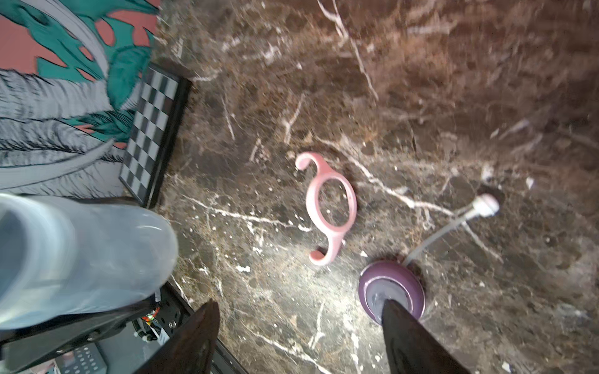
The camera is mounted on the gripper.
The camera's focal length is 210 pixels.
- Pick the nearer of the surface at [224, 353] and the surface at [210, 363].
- the surface at [210, 363]
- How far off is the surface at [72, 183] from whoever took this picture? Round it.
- 53 centimetres
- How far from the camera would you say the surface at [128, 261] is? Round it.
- 14 centimetres
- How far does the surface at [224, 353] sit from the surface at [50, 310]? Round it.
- 34 centimetres
